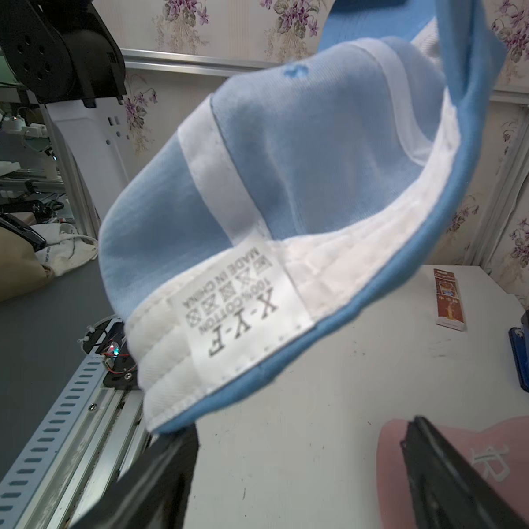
Forward distance along the approach axis, fingertips to the loose label located at <240, 303>? Roughly is fine. Don't use digits. -> nine millimetres
What's the planar correction from the current tool axis to the loose label located at <240, 303>? Roughly is fine. Don't use digits. -> left: sixteen millimetres, up: forty millimetres
